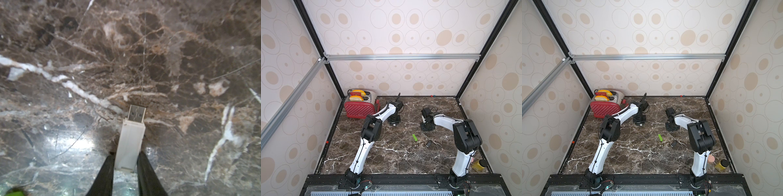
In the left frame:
**How far away from the viewer does the marble table seen at (x=38, y=84) sit?**
8.0 cm

**How far does the spot at (x=110, y=118) lie from the point of view of this shot?**
9.0 cm

**Guess how far the spot at (x=42, y=24) is from the lens.**
7.3 cm

**The spot at (x=116, y=51) to the marble table seen at (x=38, y=84), how far?**
6.4 cm

**how far between the spot at (x=42, y=24) and the spot at (x=66, y=53)**
2.3 cm

**Say whether the spot at (x=88, y=123) is located less than 6.3 cm from the camera that shot this. True or false?**
False

**What is the distance between the spot at (x=105, y=95) and the spot at (x=110, y=118), measured point to point?**
1.8 cm

**Give the 3D distance separating the spot at (x=4, y=124) and the spot at (x=88, y=123).**
6.7 cm

